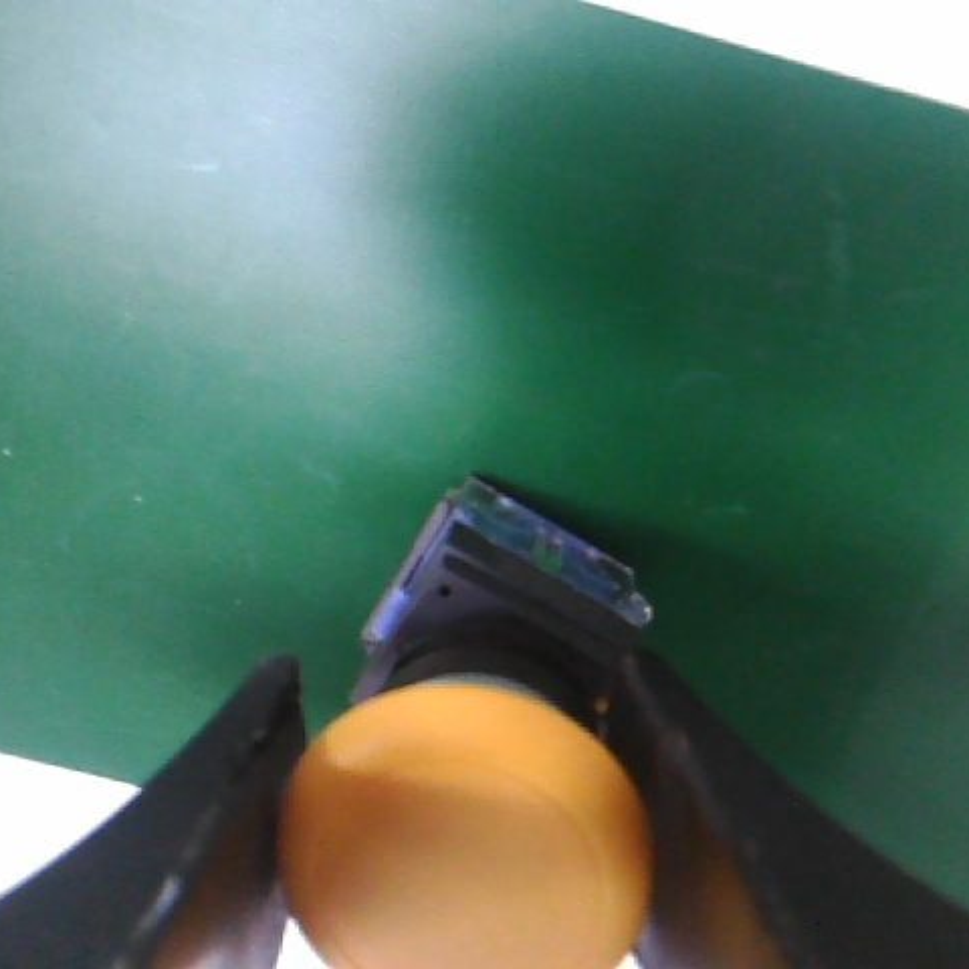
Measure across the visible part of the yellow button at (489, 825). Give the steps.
Physical size ≈ 3.4 cm
Edge pixels: (283, 825), (647, 825)
Size in the image = 647 - 283 = 364 px
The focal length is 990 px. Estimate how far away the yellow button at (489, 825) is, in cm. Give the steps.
Distance = focal length · physical size / size in the image = 990 · 3.4 / 364 = 9.2 cm
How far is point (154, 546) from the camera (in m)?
0.172
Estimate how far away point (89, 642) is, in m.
0.178
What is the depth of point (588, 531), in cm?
16.9
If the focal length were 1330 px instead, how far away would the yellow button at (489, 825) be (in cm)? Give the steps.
Distance = focal length · physical size / size in the image = 1330 · 3.4 / 364 = 12.4 cm
